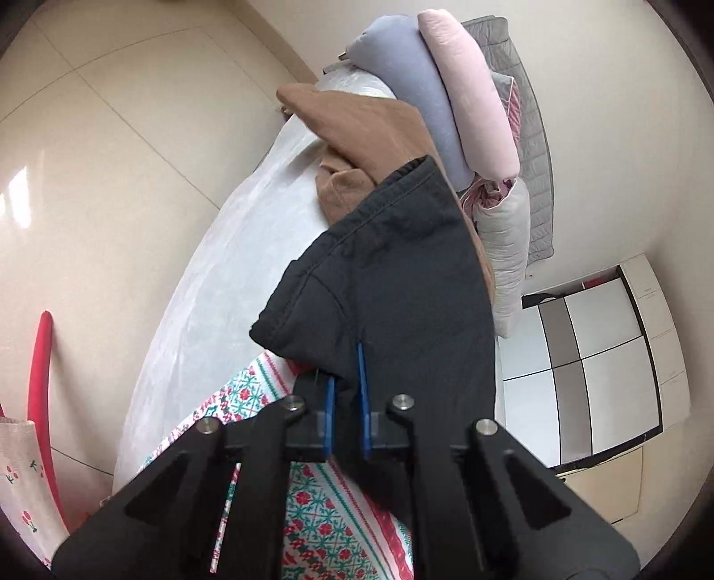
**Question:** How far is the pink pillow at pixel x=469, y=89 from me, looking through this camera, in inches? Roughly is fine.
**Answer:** 21

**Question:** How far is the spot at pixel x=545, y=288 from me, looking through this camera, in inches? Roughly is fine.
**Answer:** 87

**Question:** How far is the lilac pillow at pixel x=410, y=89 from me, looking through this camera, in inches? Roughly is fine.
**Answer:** 23

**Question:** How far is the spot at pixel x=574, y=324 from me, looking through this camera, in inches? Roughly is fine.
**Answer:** 75

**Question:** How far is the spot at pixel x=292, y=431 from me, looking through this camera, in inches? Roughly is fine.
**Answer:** 3

